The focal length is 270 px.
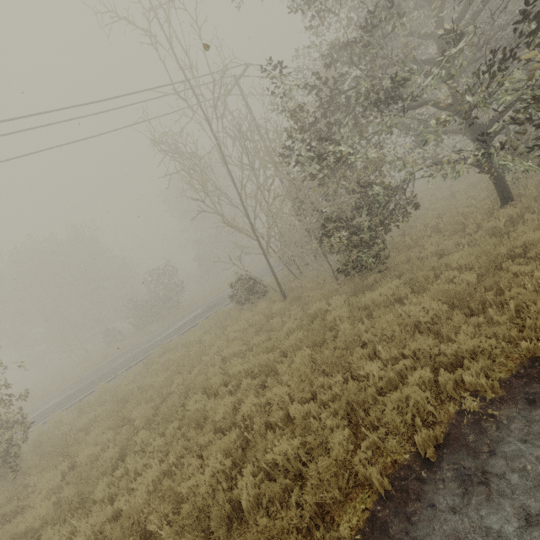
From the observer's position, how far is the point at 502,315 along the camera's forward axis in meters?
5.46

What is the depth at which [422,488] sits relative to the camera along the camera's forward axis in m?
3.39

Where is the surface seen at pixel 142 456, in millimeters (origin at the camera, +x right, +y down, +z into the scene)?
(-3138, 4588, 6629)

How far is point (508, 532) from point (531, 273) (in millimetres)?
5216

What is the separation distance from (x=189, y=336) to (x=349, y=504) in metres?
13.2

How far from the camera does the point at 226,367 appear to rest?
26.7 ft

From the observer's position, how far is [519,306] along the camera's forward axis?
5238 millimetres

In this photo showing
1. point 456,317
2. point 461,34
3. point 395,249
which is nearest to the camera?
point 456,317

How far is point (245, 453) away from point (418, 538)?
3.26 meters

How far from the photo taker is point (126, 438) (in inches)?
302

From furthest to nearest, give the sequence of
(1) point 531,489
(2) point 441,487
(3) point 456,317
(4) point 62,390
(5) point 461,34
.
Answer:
1. (4) point 62,390
2. (5) point 461,34
3. (3) point 456,317
4. (2) point 441,487
5. (1) point 531,489

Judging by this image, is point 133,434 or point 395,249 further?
point 395,249

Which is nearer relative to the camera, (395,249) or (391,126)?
(391,126)

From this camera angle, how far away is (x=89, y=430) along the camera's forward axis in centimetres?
972

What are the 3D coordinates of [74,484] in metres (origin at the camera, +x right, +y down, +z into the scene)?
(-5.02, 5.51, 6.93)

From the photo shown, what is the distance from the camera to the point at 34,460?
9445 millimetres

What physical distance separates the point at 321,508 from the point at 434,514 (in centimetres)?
139

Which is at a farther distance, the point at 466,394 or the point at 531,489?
the point at 466,394

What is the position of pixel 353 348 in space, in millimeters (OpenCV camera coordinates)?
(2066, 1921, 6645)

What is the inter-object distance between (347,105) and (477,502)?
32.9 ft

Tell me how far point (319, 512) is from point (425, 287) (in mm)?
5980

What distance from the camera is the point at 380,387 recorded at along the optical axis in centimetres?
511
